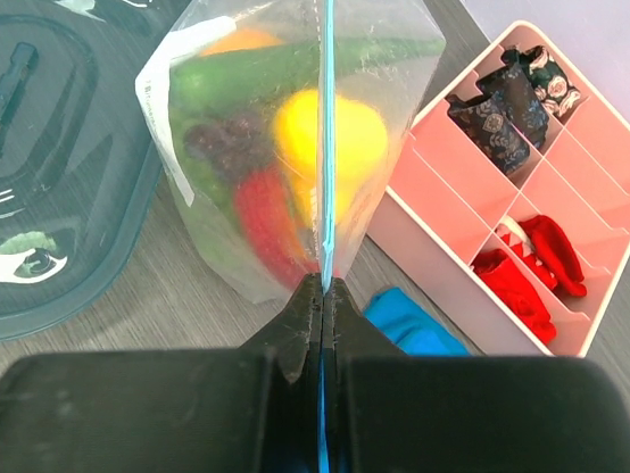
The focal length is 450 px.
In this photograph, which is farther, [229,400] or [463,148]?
[463,148]

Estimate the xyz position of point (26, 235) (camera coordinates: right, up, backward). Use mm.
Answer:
(-204, 0, -321)

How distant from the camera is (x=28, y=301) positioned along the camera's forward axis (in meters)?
0.307

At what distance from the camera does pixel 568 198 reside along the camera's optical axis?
1.449 feet

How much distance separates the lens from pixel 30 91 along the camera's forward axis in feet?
1.155

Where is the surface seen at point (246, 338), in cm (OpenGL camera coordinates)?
(-5.3, -7.9, -34.9)

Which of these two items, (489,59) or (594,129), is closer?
(489,59)

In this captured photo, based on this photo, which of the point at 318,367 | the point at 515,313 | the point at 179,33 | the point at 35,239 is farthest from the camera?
the point at 515,313

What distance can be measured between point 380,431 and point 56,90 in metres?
0.411

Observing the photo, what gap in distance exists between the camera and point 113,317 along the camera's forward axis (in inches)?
12.73

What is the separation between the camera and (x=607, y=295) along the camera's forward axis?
0.381 m

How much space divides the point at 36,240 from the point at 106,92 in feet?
0.440

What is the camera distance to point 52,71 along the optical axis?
14.31 inches

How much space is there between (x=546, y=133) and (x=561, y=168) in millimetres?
48

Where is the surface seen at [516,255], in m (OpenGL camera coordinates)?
(0.179, -0.017, -0.385)

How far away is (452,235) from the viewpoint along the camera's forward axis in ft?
1.362

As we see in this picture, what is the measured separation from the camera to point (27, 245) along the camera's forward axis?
0.319m

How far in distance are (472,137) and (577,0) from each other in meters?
0.234

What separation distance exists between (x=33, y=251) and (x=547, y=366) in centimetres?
35.7

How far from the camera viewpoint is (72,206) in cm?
33.6

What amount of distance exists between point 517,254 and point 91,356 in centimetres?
40.5

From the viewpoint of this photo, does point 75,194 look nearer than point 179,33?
No

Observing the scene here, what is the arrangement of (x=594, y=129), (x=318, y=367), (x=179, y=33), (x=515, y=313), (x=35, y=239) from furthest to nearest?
(x=594, y=129)
(x=515, y=313)
(x=35, y=239)
(x=179, y=33)
(x=318, y=367)
